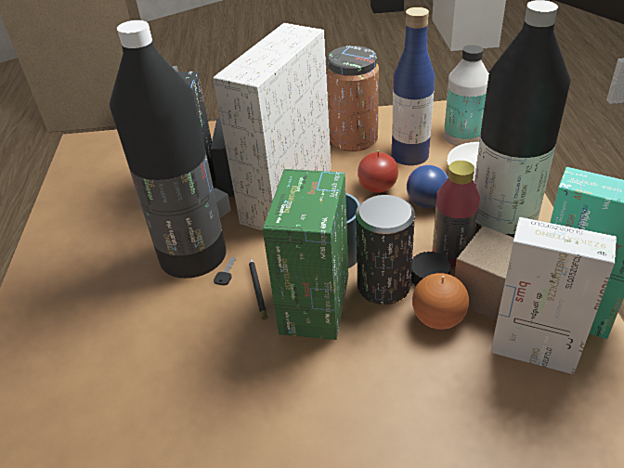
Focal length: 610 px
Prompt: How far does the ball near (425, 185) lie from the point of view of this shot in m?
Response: About 0.825 metres.

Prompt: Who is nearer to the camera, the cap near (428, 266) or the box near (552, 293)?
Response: The box.

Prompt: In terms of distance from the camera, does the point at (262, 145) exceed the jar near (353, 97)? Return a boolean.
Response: False

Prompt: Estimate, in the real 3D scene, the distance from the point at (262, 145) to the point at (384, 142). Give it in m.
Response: About 0.312 metres.

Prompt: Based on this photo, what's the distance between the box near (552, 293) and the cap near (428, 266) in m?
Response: About 0.192 metres.

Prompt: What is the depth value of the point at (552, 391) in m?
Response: About 0.628 metres.

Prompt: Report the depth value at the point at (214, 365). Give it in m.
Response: About 0.685 metres.

